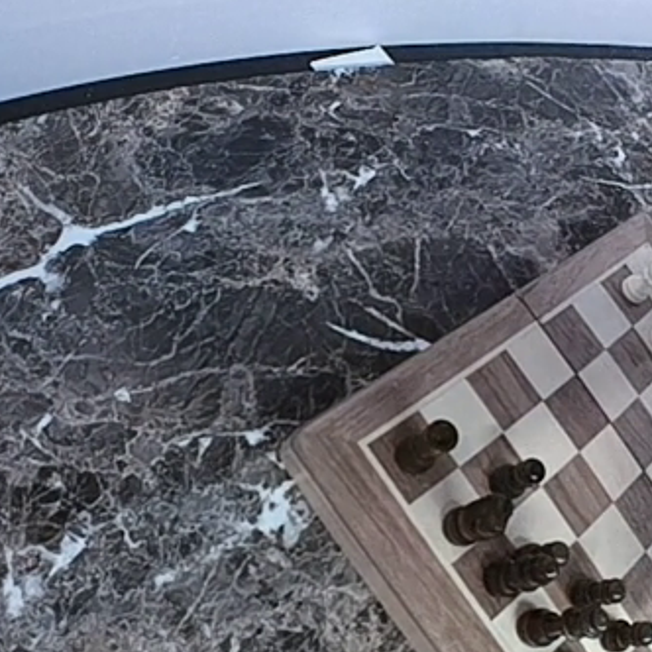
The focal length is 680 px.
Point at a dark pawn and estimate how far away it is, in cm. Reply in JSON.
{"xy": [511, 480], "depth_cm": 28.5}
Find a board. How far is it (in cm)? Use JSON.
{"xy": [554, 380], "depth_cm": 32.1}
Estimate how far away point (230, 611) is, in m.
0.262
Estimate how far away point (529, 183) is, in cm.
40.9
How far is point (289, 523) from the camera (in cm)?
28.3
